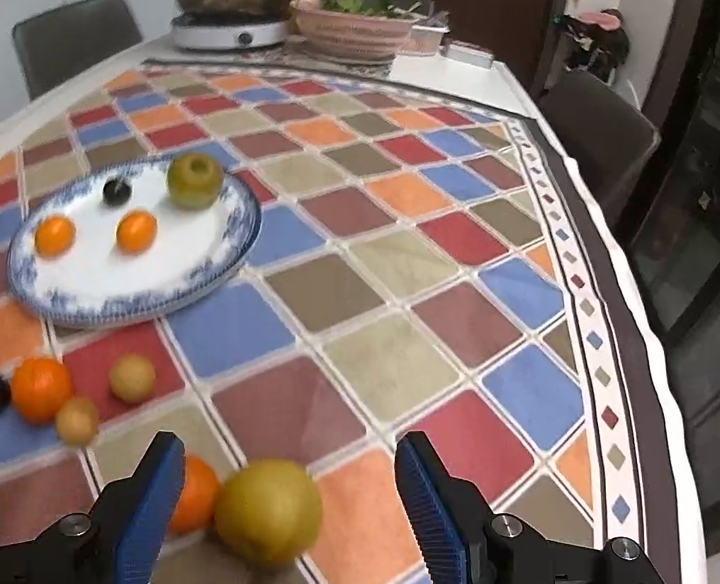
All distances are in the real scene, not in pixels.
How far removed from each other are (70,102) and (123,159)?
0.28 meters

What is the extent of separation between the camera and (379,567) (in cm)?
18.4

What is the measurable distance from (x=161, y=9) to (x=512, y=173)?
5.801ft

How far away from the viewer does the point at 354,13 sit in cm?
76.2

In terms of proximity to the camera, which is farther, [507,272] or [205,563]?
[507,272]

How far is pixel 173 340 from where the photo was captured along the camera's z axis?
0.26m

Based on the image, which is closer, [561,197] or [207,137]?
[207,137]

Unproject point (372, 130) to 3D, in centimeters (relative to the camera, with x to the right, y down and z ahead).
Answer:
(2.0, -20.2, 52.3)

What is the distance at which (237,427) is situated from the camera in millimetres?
224

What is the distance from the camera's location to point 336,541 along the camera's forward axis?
190 mm

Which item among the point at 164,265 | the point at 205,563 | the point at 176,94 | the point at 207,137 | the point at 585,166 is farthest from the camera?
the point at 585,166

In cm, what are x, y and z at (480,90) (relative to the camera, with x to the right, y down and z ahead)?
(24.5, -38.8, 76.4)

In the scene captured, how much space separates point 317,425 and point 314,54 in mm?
741

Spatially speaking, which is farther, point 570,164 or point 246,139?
point 570,164

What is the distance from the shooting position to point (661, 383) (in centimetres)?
30.4

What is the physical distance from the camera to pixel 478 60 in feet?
3.03

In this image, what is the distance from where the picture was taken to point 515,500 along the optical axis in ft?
0.72

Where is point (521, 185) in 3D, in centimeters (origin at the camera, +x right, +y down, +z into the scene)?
(19.6, -12.8, 49.1)

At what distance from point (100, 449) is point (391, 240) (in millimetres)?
269

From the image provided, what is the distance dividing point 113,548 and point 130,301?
0.23 meters

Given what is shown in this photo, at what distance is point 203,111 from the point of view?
1.677 ft

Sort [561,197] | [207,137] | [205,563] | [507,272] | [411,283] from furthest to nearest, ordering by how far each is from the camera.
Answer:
1. [561,197]
2. [207,137]
3. [507,272]
4. [411,283]
5. [205,563]

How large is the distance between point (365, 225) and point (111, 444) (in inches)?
10.34
